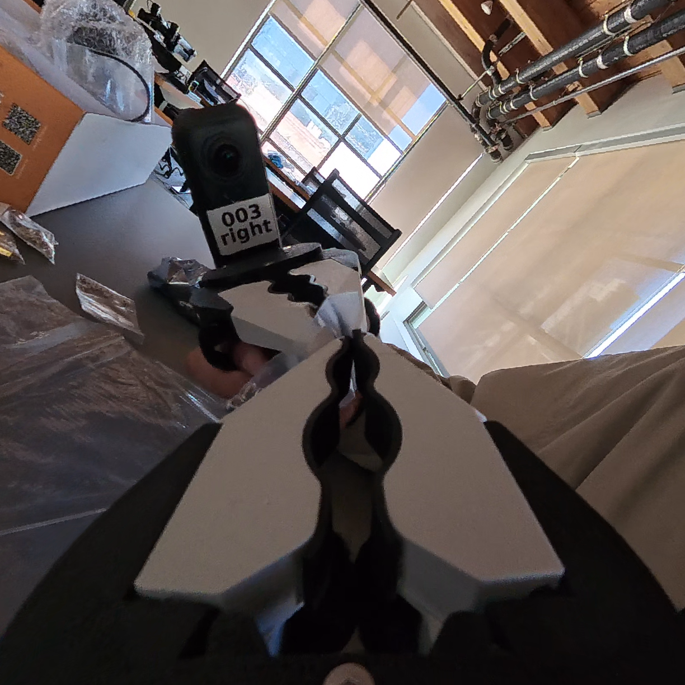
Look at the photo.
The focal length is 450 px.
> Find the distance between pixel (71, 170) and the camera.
0.357 m
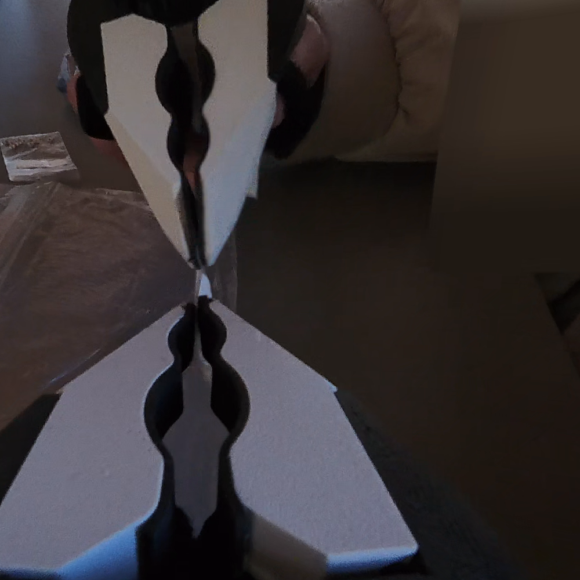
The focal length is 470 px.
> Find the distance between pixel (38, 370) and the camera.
0.192 m
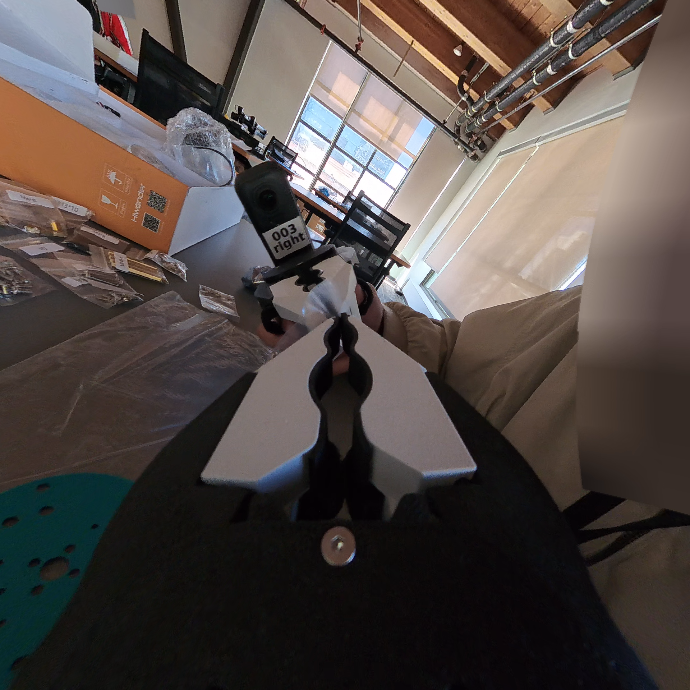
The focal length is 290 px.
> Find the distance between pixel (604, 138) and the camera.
2.775 m
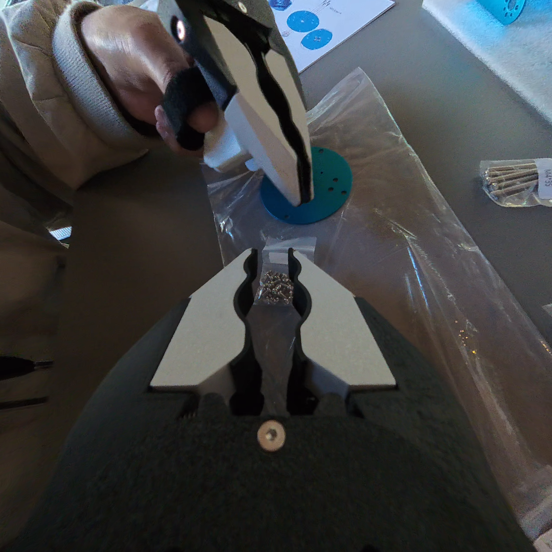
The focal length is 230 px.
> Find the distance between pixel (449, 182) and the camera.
0.173 m
